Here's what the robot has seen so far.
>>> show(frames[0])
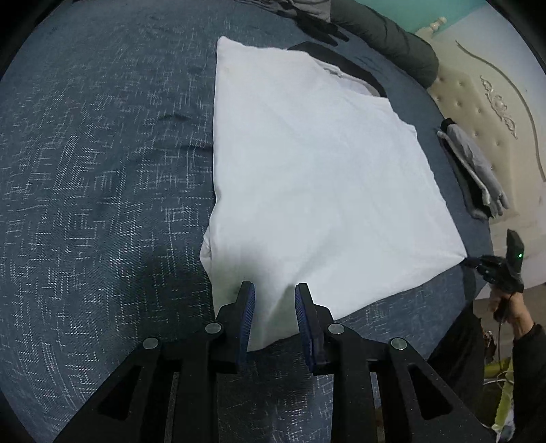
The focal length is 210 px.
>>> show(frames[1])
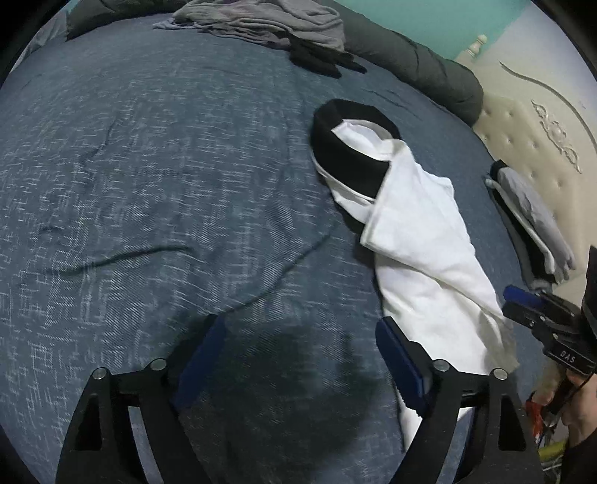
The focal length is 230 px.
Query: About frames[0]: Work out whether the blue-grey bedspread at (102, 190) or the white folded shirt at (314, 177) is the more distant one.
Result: the white folded shirt
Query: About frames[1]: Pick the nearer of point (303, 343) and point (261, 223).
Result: point (303, 343)
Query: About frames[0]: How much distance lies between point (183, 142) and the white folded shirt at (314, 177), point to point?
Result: 10.6 cm
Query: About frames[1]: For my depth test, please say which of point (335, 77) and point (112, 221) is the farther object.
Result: point (335, 77)
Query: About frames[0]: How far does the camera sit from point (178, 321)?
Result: 10.0 cm
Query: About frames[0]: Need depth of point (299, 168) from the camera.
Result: 16.3 cm
